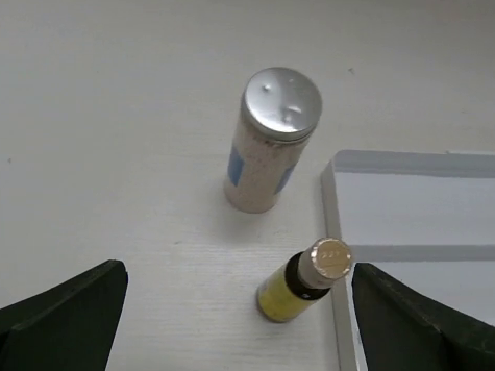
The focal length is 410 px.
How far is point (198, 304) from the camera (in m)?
0.378
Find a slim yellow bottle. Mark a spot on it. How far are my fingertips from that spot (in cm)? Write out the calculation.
Where the fingertips would meet: pixel (236, 271), depth ≈ 14.9 cm
Slim yellow bottle: pixel (306, 277), depth ≈ 26.7 cm
Ahead = object depth - fingertip depth = 26.7 - 14.9 = 11.8 cm
Right of the fingertips ≈ 4.1 cm
Down from the fingertips ≈ 1.8 cm
Total distance = sqrt(ahead^2 + right^2 + down^2) = sqrt(11.8^2 + 4.1^2 + 1.8^2) = 12.6 cm
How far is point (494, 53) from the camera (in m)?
0.560
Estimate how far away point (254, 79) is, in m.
0.294
